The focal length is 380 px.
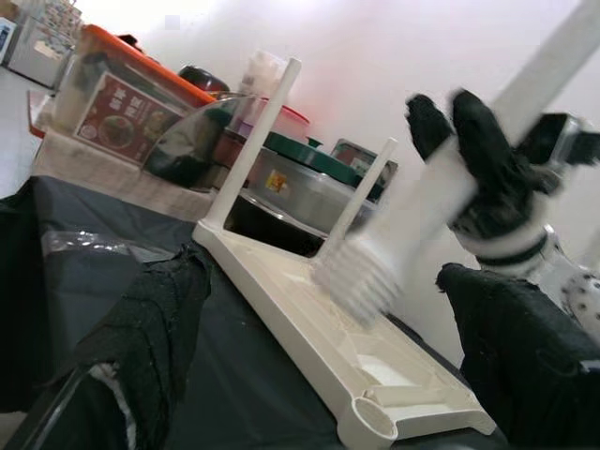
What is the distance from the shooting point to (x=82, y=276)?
1.418 ft

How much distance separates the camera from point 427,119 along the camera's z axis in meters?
0.283

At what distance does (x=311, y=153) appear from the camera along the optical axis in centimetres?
101.7

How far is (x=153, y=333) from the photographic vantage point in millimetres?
68

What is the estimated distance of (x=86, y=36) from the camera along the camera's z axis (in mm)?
951

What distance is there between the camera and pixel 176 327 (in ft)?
0.251

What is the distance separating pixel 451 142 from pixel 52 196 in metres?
0.597

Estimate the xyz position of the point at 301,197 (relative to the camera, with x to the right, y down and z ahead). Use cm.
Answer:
(-0.2, -7.0, 101.2)

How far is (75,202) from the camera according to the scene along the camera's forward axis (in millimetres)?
614

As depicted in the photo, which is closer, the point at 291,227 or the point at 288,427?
the point at 288,427

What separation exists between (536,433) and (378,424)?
40.2 centimetres

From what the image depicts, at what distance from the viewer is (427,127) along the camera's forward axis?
28.4 centimetres

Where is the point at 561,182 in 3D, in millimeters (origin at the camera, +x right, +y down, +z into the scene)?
(181, -29, 263)

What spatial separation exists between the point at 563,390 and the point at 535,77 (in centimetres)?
25.9

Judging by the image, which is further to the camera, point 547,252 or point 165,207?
point 165,207

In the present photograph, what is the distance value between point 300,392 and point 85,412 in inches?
16.70

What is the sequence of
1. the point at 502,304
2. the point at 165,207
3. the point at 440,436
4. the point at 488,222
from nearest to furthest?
the point at 502,304 < the point at 488,222 < the point at 440,436 < the point at 165,207

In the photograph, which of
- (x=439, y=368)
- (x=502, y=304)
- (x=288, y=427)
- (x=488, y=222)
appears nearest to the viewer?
(x=502, y=304)

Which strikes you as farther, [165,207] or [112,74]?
[165,207]

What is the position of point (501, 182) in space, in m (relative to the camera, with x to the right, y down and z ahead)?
(0.125, -0.026, 0.237)

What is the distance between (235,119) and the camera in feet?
4.092

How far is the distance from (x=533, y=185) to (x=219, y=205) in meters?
0.597

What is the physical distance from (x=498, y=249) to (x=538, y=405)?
0.759 feet
